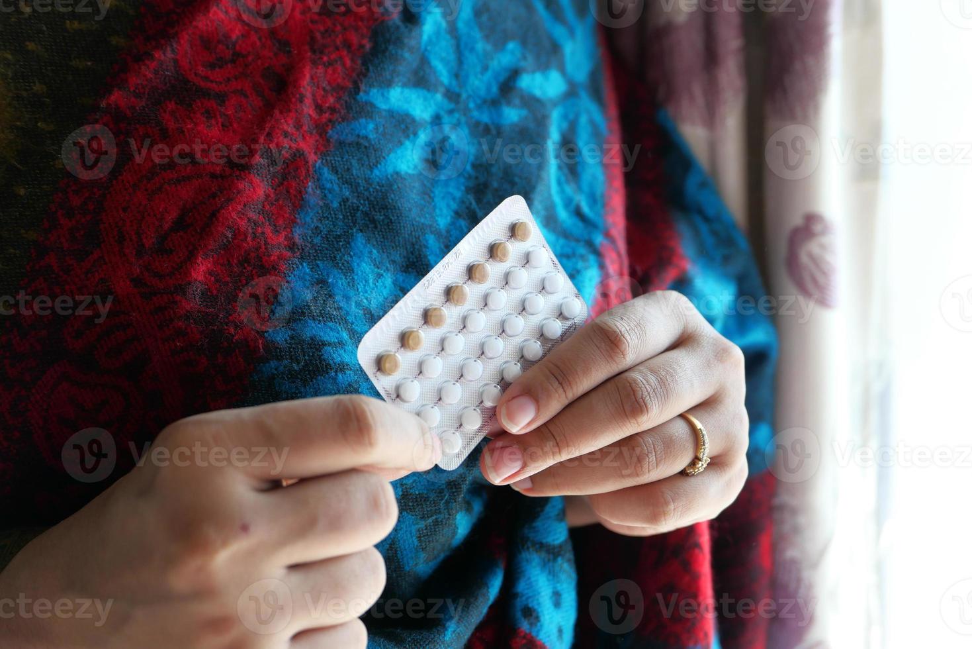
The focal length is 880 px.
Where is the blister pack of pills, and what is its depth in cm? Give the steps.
Location: (472, 329)
Endpoints: (410, 410), (542, 236)
Apparent size = √((542 - 410)² + (410 - 236)²) = 218 px
Physical size ≈ 8.3 cm
Distance = focal length × physical size / apparent size = 880 × 8.3 / 218 = 33.5 cm
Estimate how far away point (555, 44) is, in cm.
42.8
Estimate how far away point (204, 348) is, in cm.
31.4
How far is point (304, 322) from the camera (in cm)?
32.5
